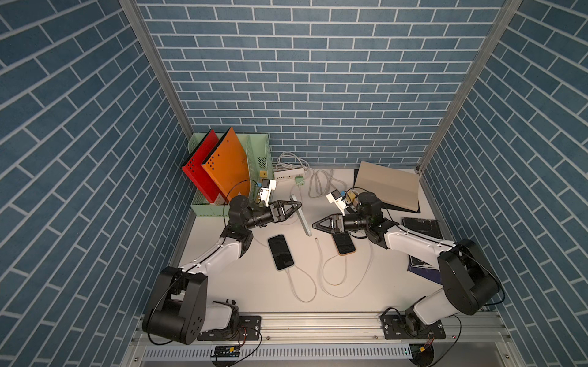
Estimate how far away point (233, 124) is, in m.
1.066
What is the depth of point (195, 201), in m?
1.011
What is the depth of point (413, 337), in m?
0.725
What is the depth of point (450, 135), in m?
1.035
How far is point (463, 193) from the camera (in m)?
0.946
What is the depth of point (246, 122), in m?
1.053
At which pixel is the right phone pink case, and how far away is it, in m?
(343, 241), 0.943 m
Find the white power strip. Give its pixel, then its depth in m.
(290, 175), 1.159 m
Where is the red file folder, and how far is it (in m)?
(193, 166), 0.844 m
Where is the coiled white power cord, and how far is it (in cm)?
(320, 182), 117.8 cm
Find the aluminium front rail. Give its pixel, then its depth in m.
(459, 326), 0.688 m
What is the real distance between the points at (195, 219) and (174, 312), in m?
0.667
